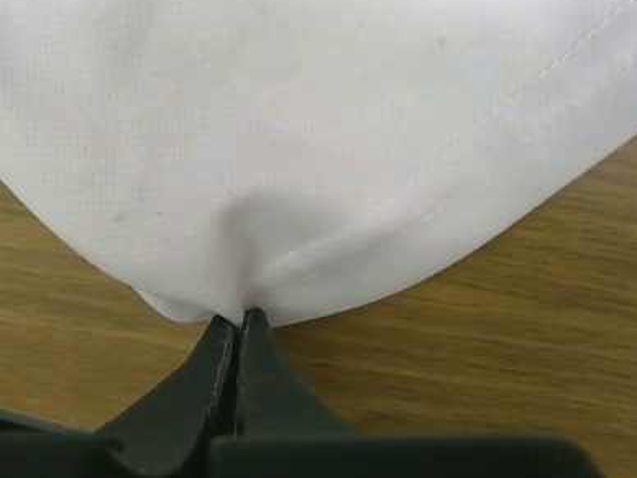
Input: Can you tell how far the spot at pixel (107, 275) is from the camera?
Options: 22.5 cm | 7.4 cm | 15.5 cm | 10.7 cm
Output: 15.5 cm
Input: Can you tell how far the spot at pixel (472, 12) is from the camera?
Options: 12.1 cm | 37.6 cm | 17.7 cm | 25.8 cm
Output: 12.1 cm
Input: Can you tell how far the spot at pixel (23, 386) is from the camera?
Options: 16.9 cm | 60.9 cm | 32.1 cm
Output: 16.9 cm
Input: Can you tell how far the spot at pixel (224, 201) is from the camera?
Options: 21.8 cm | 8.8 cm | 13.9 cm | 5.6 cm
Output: 13.9 cm
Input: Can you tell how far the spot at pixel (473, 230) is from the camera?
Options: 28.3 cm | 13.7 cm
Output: 13.7 cm
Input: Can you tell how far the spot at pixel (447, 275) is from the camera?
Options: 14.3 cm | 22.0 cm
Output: 14.3 cm
